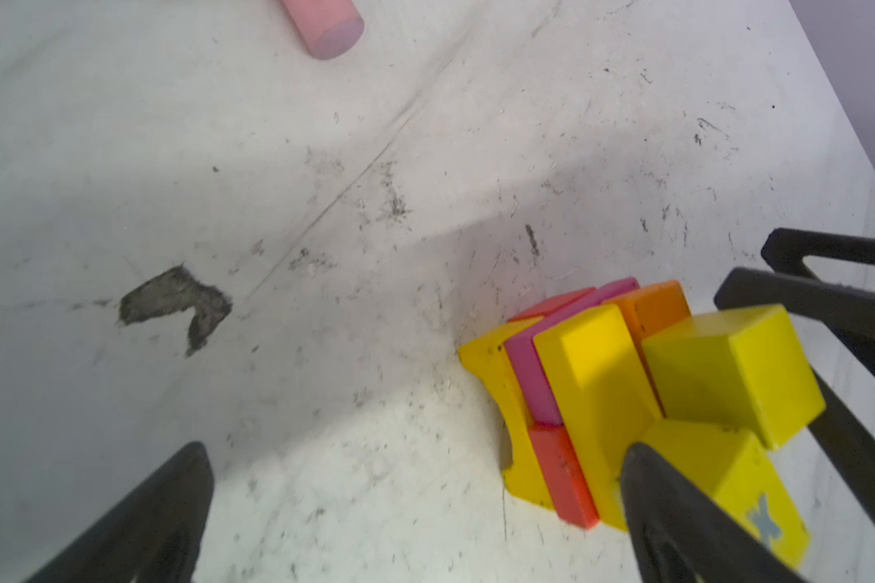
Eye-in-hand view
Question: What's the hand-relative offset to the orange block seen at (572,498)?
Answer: Right 49 millimeters, down 44 millimeters, forward 22 millimeters.

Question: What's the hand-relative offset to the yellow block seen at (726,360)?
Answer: Right 84 millimeters, up 7 millimeters, forward 25 millimeters.

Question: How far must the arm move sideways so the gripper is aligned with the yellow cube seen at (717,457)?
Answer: Right 76 millimeters.

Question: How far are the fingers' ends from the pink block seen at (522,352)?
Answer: About 63 millimeters.

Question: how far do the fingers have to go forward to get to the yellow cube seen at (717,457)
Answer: About 9 millimeters.

